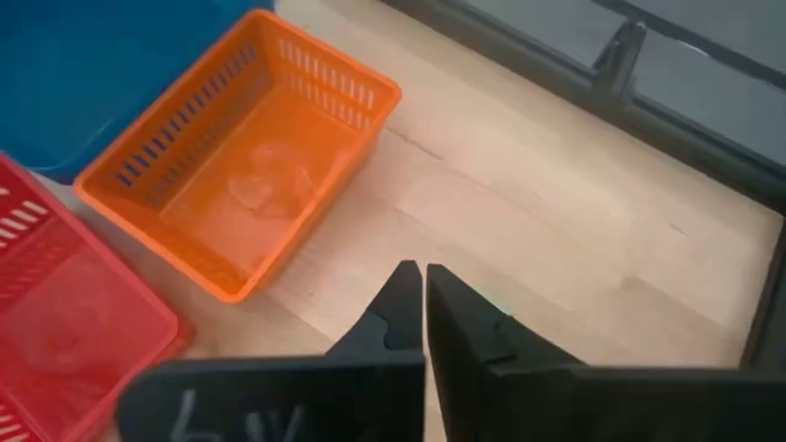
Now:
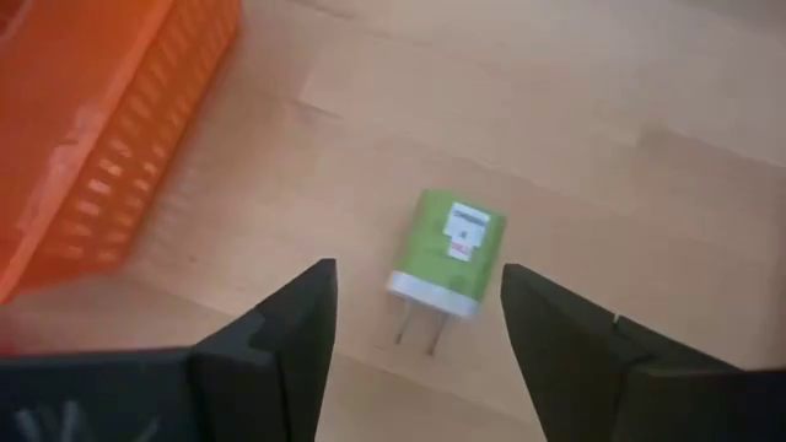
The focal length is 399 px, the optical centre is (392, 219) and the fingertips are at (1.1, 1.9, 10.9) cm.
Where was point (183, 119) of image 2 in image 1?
[326, 207]
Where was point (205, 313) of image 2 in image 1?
[316, 333]
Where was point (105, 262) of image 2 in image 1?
[266, 285]
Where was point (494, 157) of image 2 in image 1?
[520, 273]
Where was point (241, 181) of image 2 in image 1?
[349, 250]
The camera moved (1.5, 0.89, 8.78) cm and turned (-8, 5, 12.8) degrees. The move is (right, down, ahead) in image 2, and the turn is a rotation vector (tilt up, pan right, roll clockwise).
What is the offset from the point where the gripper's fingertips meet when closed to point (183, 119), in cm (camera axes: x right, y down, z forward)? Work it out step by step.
In image 1: (326, 207)
Lens distortion: small
Corrected for the turn = (326, 207) rotated by (8, -5, -12.8) degrees = (281, 170)
Shift in x = 281 − 183 = 98 px
Pixels from centre = 281 − 392 = -111 px
Depth = (focal length × move right − pixels from centre × move ahead) ÷ shift = (399 × 1.5 − (-111) × 8.78) ÷ 98 = (598.5 − (-974.58)) ÷ 98 = 1573.08 ÷ 98 = 16.1 cm
Right of the camera = (x − centre x) × depth ÷ focal length = (183 − 392) × 16.1 ÷ 399 = -8.4 cm
Down from the camera = (y − centre y) × depth ÷ focal length = (119 − 219) × 16.1 ÷ 399 = -4.0 cm
Offset = (right, down, depth) − fingertips = (-8.4, -4.0, 16.1) − (1.1, 1.9, 10.9) = (-9.5, -5.9, 5.2) cm
Would the fingertips close on that exact spot? no
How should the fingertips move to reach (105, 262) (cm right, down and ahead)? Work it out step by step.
In image 1: (266, 285)
Lens distortion: small
Corrected for the turn = (266, 285) rotated by (8, -5, -12.8) degrees = (241, 261)
Shift in x = 241 − 105 = 136 px
Pixels from centre = 241 − 392 = -151 px
Depth = (focal length × move right − pixels from centre × move ahead) ÷ shift = (399 × 1.5 − (-151) × 8.78) ÷ 136 = (598.5 − (-1325.78)) ÷ 136 = 1924.28 ÷ 136 = 14.1 cm
Right of the camera ≈ -10.3 cm
Down from the camera ≈ 1.5 cm
Offset = (right, down, depth) − fingertips = (-10.3, 1.5, 14.1) − (1.1, 1.9, 10.9) = (-11.4, -0.4, 3.2) cm
Would the fingertips close on that exact spot? no
